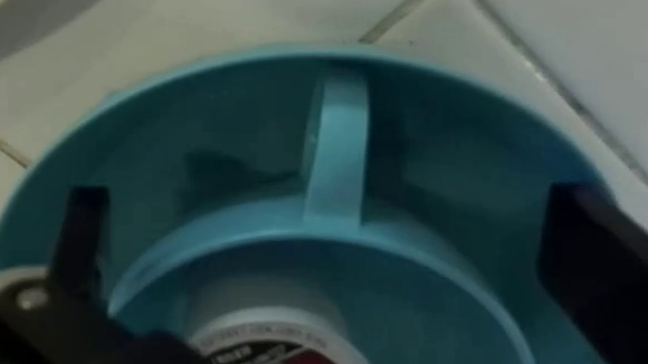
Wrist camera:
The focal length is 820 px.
Query: Tell me if the blue bowl at (170, 175) is beyond 400 millimeters from the camera.
Result: No.
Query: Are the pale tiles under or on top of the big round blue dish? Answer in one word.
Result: Under
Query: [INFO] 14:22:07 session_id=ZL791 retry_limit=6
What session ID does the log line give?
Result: The session ID is ZL791.
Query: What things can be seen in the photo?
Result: Blue dish, blue cup, white labelled item, tiles, dark gripper fingers
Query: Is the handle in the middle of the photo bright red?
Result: No, the handle is light blue.
Query: distance camera the spot at (601, 291)
Result: 151 millimeters.
